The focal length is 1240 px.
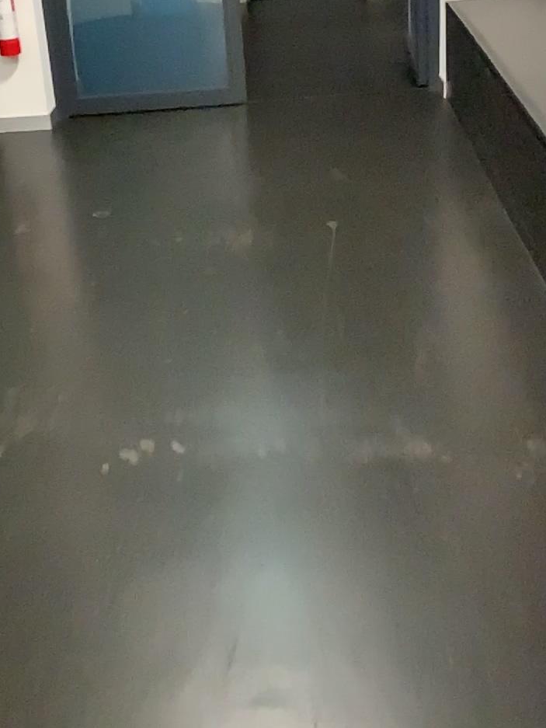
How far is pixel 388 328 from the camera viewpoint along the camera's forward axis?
151 inches

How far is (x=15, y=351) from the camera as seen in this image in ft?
12.8

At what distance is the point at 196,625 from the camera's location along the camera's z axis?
2550 mm

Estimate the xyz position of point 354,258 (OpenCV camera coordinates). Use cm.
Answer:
(28, -37, 436)

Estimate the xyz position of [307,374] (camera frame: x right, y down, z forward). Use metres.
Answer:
(0.10, 0.03, 3.61)

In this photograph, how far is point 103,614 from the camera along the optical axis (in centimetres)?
260

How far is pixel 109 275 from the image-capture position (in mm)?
4393

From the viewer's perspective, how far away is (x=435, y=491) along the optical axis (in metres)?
3.01

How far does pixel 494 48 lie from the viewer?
15.8 feet

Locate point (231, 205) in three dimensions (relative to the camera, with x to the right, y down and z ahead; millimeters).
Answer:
(-164, -637, 4959)

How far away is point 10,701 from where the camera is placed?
2.34 m

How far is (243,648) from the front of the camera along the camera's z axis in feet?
8.10
